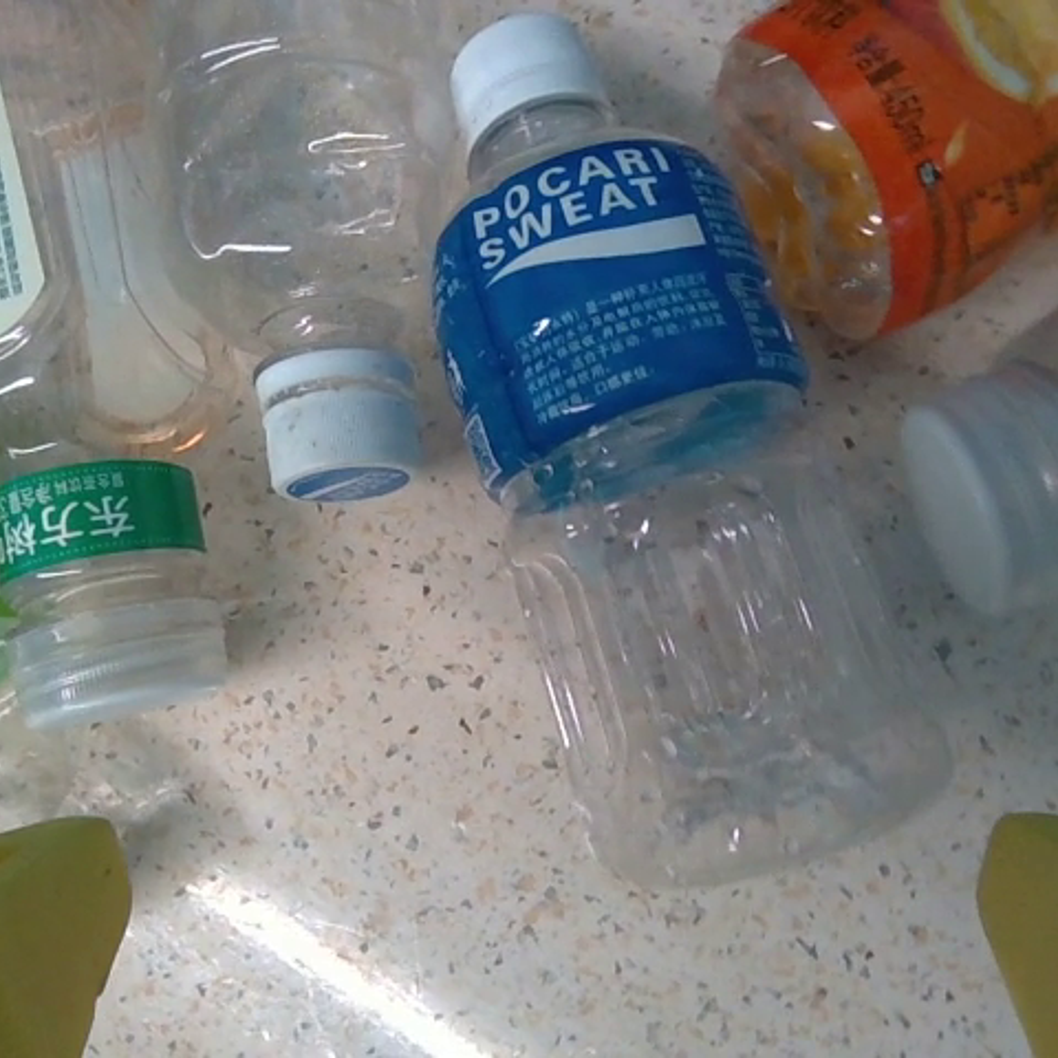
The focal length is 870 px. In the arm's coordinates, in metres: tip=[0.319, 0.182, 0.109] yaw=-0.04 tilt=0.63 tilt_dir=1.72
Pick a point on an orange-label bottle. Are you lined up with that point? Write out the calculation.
Orange-label bottle: at (997, 115)
Where the gripper would land if it went straight down: (607, 764)
Error right in the picture ≈ 0.068 m
Error up in the picture ≈ 0.106 m
Picture right, in the arm's axes = (cos(yaw), sin(yaw)) = (cos(-0.04), sin(-0.04)) = (0.999, -0.040)
Picture up, in the arm's axes = (-sin(yaw), cos(yaw)) = (0.040, 0.999)
Move = error right × picture right + error up × picture up = 0.068 × (0.999, -0.040) + 0.106 × (0.040, 0.999) = (0.072, 0.103) m
Target = tip + move = (0.319, 0.182) + (0.072, 0.103) = (0.391, 0.285) m
Distance to move = √(0.072² + 0.103²) = 0.126 m
Lined up (within 0.02 m)? 0.126 ≥ 0.02, so no
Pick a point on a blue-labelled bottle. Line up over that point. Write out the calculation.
Blue-labelled bottle: at (629, 375)
Where the gripper would land if it went straight down: (607, 764)
Error right in the picture ≈ 0.008 m
Error up in the picture ≈ 0.064 m
Picture right, in the arm's axes = (cos(yaw), sin(yaw)) = (cos(-0.04), sin(-0.04)) = (0.999, -0.040)
Picture up, in the arm's axes = (-sin(yaw), cos(yaw)) = (0.040, 0.999)
Move = error right × picture right + error up × picture up = 0.008 × (0.999, -0.040) + 0.064 × (0.040, 0.999) = (0.011, 0.064) m
Target = tip + move = (0.319, 0.182) + (0.011, 0.064) = (0.330, 0.246) m
Distance to move = √(0.011² + 0.064²) = 0.065 m
Lined up before moving (within 0.02 m)? 0.065 ≥ 0.02, so no
